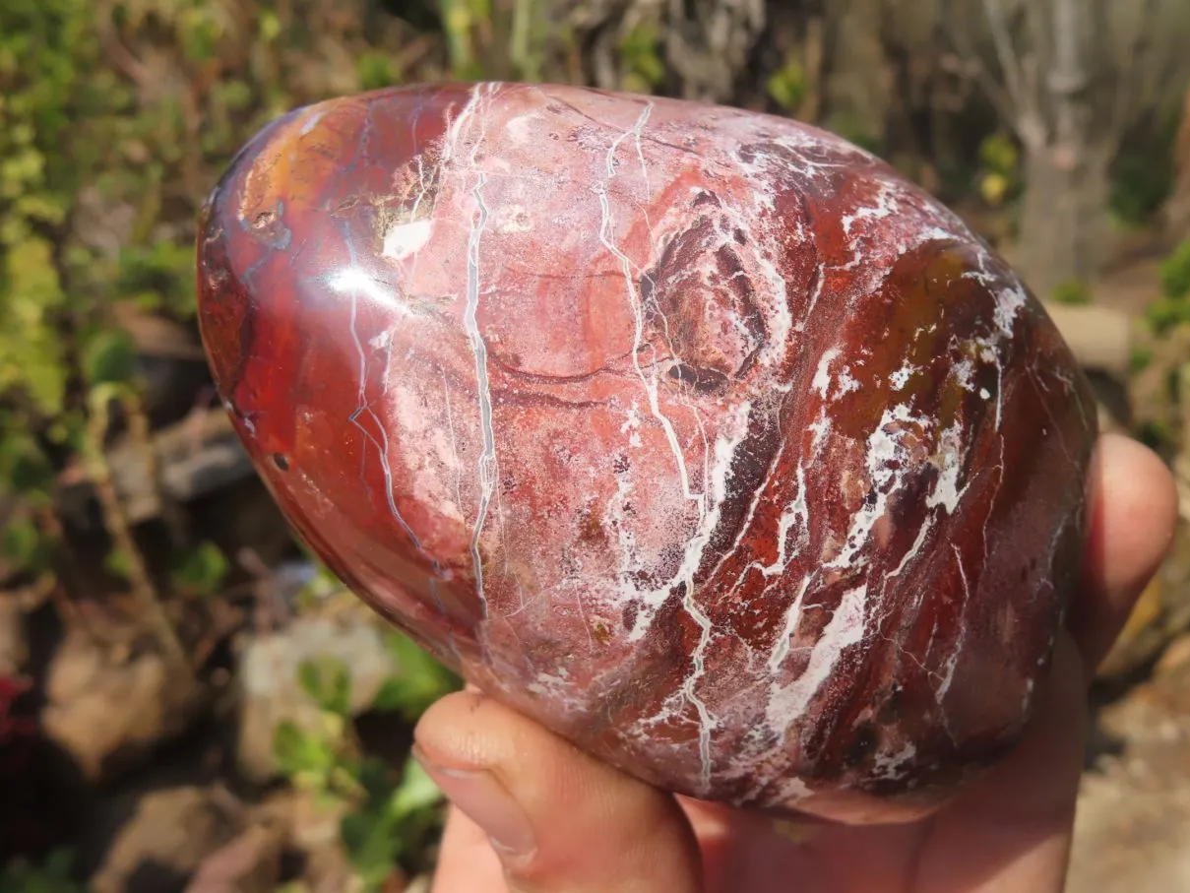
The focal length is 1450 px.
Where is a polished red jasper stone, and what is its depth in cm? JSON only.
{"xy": [662, 426], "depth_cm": 16.3}
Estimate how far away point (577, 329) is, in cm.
16.5
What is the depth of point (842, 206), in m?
0.173
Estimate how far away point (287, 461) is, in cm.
17.2
